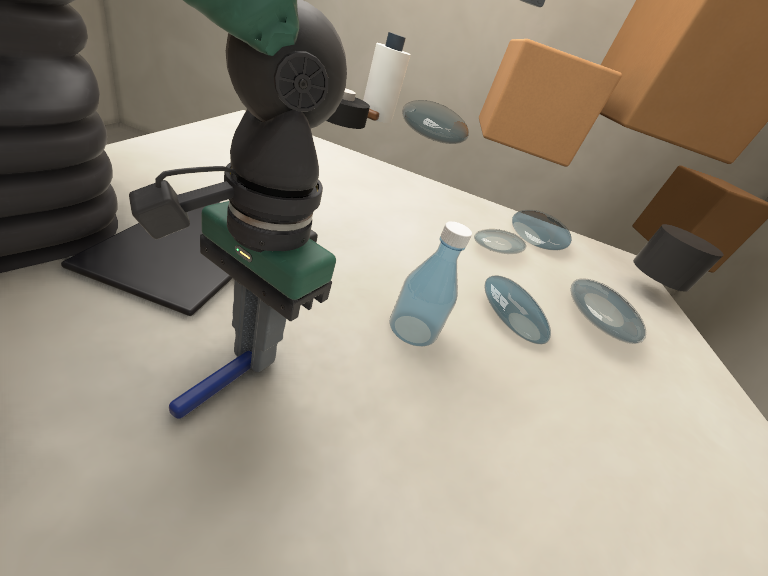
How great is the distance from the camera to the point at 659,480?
417 millimetres

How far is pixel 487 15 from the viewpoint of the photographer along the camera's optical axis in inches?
67.48

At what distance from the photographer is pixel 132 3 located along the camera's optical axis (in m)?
2.021

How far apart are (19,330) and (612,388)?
699 millimetres

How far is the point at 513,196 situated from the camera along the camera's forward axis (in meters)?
2.129

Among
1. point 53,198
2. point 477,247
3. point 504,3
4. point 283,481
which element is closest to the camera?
point 283,481

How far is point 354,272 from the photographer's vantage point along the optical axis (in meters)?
0.568

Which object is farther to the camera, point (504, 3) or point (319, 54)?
point (504, 3)

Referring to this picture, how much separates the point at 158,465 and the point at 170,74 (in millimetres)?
2609

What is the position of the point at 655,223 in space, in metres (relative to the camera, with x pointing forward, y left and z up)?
(1.566, -1.162, 0.276)

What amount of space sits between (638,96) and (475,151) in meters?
1.019

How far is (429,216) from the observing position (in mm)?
821

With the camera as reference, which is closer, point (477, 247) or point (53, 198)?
point (53, 198)

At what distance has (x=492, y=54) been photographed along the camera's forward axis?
5.872 feet

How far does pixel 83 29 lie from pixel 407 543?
0.619 m

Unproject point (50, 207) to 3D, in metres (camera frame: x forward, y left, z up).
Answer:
(0.387, 0.353, 0.085)

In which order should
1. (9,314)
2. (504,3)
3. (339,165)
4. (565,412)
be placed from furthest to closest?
(504,3) → (339,165) → (565,412) → (9,314)

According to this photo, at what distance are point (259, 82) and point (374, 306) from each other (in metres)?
0.348

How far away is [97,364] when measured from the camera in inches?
13.25

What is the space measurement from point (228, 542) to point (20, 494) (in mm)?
144

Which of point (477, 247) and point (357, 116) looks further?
point (357, 116)

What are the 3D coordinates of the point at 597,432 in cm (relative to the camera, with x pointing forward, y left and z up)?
(44.8, -26.1, -17.7)

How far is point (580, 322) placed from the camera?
0.643m
